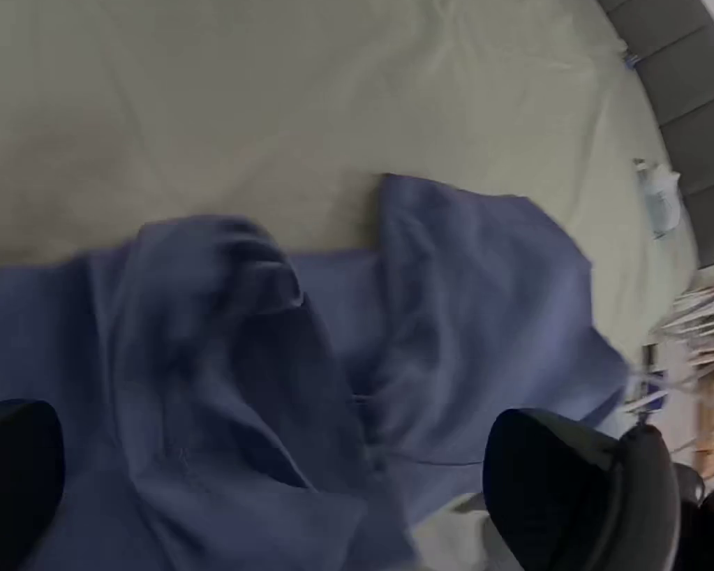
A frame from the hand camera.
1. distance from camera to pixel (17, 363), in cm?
9.4 cm
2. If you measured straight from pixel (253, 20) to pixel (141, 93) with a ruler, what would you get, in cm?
8.2 cm
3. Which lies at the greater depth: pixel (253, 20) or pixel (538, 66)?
Pixel (538, 66)
